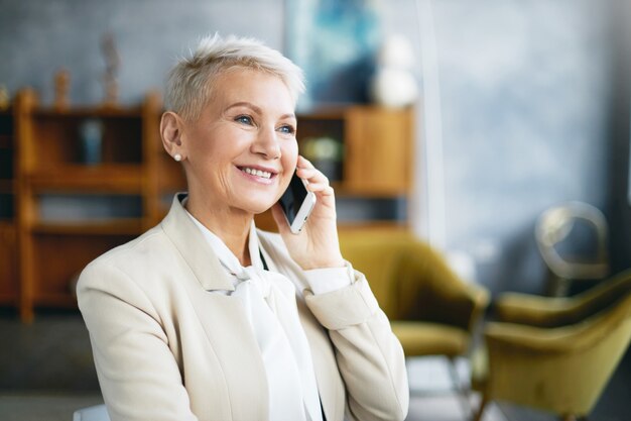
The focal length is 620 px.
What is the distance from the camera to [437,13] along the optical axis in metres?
4.50

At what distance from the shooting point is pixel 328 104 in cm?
456

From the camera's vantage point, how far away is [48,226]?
172 inches

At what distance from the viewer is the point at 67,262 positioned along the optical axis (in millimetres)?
4488

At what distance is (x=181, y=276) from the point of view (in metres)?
0.85

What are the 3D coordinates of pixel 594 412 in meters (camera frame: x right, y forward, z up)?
(1.02, 2.27, -0.74)

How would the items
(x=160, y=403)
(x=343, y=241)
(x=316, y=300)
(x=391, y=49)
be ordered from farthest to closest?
(x=391, y=49) → (x=343, y=241) → (x=316, y=300) → (x=160, y=403)

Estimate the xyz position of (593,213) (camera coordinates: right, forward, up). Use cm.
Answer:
(201, 448, -2)

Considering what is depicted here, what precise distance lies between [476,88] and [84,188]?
9.56 feet

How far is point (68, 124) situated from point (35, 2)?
2.99ft

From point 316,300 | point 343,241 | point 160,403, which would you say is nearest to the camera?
point 160,403

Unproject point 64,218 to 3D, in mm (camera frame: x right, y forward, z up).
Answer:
(-1887, 4645, -60)

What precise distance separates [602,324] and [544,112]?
289cm

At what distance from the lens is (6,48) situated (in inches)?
177

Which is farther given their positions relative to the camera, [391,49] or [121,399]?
[391,49]

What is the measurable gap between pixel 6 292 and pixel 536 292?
3.76m

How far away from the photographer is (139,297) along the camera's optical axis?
0.78 metres

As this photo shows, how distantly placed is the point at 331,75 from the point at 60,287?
2469mm

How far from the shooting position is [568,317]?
8.11 feet

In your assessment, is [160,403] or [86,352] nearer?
[160,403]

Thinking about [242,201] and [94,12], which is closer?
[242,201]

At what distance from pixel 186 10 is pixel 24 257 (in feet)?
6.93

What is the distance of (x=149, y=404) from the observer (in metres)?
0.73
